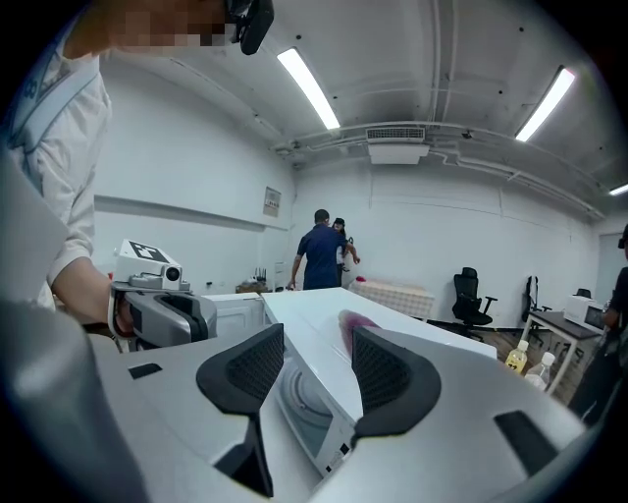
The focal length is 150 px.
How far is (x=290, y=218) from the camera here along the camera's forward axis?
347.3 cm

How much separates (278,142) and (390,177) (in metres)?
2.247

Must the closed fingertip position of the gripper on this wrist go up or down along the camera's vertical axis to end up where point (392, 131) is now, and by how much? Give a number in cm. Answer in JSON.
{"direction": "up", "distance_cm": 181.6}

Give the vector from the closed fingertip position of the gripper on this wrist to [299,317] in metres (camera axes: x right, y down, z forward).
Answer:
(-0.022, 0.073, 0.162)

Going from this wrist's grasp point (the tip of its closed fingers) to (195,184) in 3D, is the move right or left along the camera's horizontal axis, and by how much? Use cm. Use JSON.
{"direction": "left", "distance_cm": 158.8}

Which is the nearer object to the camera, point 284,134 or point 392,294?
point 392,294

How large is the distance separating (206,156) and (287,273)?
2.848 m

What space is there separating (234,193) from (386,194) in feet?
8.768

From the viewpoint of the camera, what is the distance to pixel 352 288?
194.5cm

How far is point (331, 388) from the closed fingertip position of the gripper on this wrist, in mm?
89

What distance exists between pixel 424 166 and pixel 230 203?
11.428ft

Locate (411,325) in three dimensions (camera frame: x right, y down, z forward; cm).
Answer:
(20.4, 15.6, 26.1)

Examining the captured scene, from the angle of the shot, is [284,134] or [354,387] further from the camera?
[284,134]

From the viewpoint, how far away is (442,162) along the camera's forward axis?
2009mm

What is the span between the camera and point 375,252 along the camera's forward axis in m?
2.672

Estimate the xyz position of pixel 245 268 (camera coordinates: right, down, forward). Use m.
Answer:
(-1.298, 0.320, 2.634)

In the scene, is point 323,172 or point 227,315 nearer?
point 227,315

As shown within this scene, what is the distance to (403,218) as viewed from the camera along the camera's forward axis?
2.416 metres

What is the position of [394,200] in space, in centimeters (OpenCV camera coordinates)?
(148.0, -93.9, 247.0)

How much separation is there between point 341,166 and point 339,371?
3403 millimetres

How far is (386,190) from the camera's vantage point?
2.527 m

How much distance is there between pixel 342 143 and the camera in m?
2.310

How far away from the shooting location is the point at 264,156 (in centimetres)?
246.2

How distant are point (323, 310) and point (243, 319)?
199 mm

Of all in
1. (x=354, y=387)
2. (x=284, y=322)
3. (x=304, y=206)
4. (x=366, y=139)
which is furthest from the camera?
(x=304, y=206)

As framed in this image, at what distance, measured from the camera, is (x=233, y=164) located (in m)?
1.977

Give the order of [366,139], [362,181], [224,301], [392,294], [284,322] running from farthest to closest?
[362,181]
[366,139]
[392,294]
[224,301]
[284,322]
